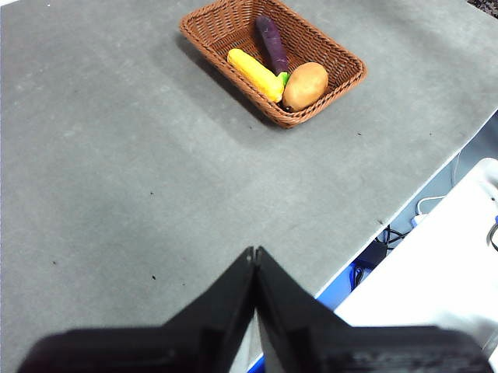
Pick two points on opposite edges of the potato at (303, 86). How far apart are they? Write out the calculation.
True size: about 6.0 cm
Edges: (291, 73), (317, 100)
Size in pixels = sqrt((317 - 291)^2 + (100 - 73)^2) = 37 px
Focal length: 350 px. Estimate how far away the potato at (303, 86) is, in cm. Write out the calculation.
Depth = focal length * true size / size in pixels = 350 * 6.0 / 37 = 56.8 cm
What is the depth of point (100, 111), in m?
0.564
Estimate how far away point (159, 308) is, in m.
0.421
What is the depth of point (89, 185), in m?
0.496
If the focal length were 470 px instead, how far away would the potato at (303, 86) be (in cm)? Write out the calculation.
Depth = focal length * true size / size in pixels = 470 * 6.0 / 37 = 76.2 cm
